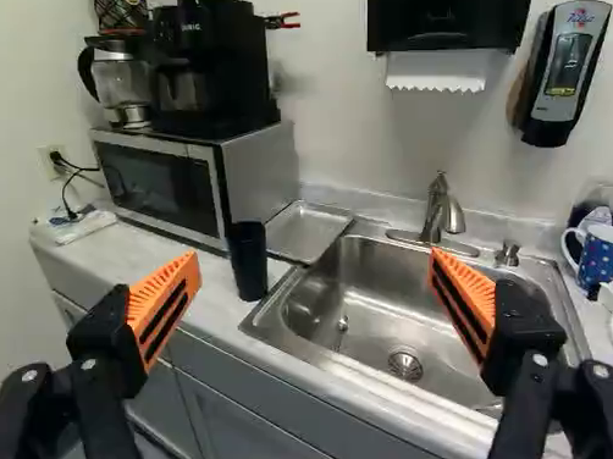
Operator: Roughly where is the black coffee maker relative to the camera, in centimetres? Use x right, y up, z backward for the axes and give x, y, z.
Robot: (-24.5, 30.8, -69.0)
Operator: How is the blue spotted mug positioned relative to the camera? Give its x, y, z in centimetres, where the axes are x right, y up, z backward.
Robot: (59.8, -12.3, -57.8)
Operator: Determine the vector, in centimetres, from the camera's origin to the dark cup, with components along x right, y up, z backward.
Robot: (-12.8, -13.1, -57.4)
